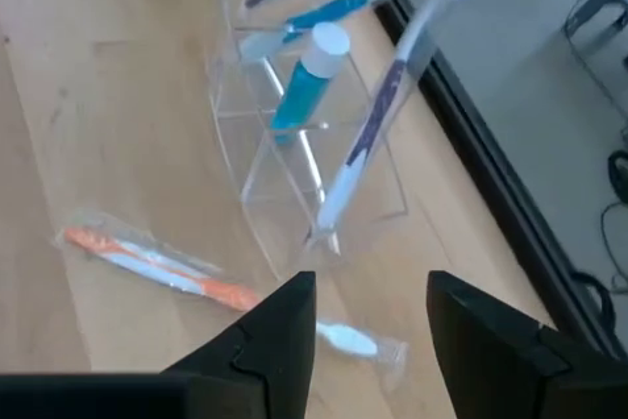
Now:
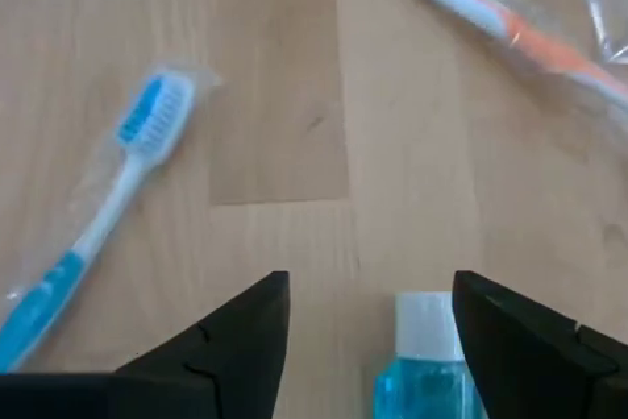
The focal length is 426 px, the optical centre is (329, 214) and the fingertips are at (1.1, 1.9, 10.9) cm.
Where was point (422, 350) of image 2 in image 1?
out of view
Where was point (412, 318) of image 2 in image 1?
out of view
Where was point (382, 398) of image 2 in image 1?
out of view
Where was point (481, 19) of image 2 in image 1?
[188, 287]
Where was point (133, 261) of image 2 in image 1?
out of view
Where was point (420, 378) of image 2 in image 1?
out of view
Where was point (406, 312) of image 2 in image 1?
out of view
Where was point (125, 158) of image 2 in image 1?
out of view
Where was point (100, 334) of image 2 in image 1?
out of view
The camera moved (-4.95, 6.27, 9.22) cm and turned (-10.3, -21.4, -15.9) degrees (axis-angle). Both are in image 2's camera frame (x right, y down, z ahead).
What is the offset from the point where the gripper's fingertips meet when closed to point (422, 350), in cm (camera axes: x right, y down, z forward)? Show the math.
In image 1: out of view, so can't triangulate
Depth ≈ 12.6 cm
Right of the camera = (x − centre x) × depth / focal length = (422 − 329) × 12.6 / 426 = 2.8 cm
Down from the camera = (y − centre y) × depth / focal length = (350 − 214) × 12.6 / 426 = 4.0 cm
Offset = (right, down, depth) − fingertips = (2.8, 4.0, 12.6) − (1.1, 1.9, 10.9) = (1.7, 2.1, 1.7) cm
Between the fingers? no
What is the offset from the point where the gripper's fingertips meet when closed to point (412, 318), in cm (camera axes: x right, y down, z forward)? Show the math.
In image 1: out of view, so can't triangulate
Depth ≈ 13.0 cm
Right of the camera = (x − centre x) × depth / focal length = (412 − 329) × 13.0 / 426 = 2.5 cm
Down from the camera = (y − centre y) × depth / focal length = (318 − 214) × 13.0 / 426 = 3.2 cm
Offset = (right, down, depth) − fingertips = (2.5, 3.2, 13.0) − (1.1, 1.9, 10.9) = (1.4, 1.3, 2.1) cm
Between the fingers? no
